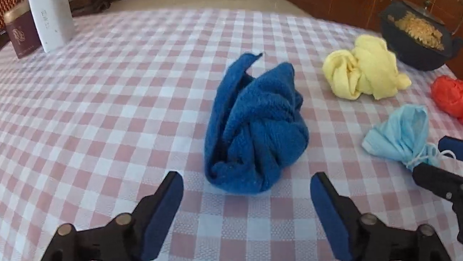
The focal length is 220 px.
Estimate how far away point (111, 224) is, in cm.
6.6
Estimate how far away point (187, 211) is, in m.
0.122
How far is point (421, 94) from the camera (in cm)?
22.9
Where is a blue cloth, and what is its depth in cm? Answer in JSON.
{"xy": [257, 131], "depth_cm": 11.9}
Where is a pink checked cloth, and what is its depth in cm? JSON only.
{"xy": [70, 134], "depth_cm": 15.0}
